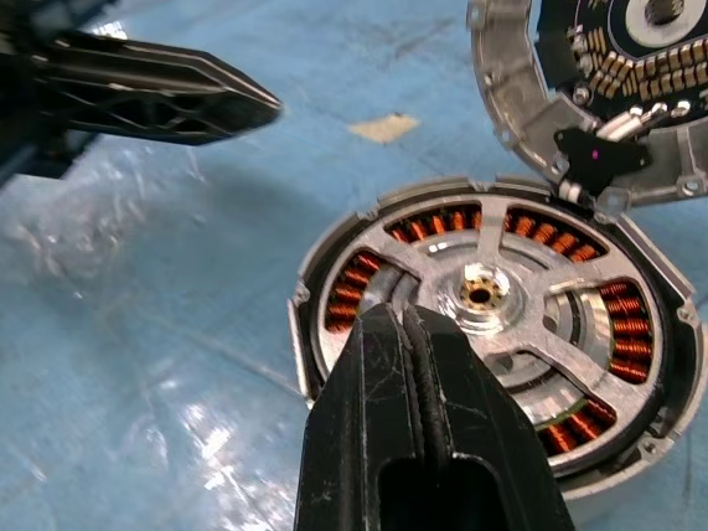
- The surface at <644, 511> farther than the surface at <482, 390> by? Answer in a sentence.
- It's 44 millimeters deeper.
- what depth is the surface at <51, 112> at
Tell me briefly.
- 161 millimeters.
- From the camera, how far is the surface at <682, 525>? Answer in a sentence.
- The depth is 111 millimeters.
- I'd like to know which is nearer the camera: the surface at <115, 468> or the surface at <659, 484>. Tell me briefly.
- Closer: the surface at <659, 484>
